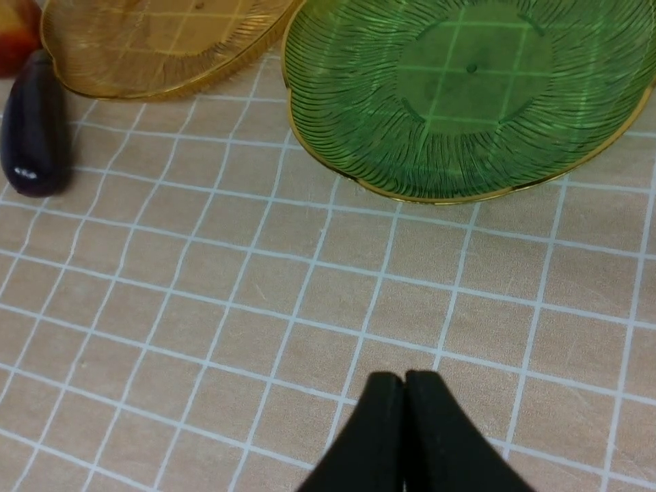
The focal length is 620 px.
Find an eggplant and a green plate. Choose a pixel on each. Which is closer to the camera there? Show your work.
Eggplant: at (33, 134), depth ≈ 47.0 cm
Green plate: at (462, 96), depth ≈ 41.8 cm
Compare the depths: 41.8 < 47.0
Closer: green plate
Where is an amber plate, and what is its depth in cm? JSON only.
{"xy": [143, 50], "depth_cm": 52.6}
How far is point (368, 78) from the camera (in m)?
0.446
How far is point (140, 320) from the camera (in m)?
0.419
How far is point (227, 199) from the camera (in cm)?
43.9
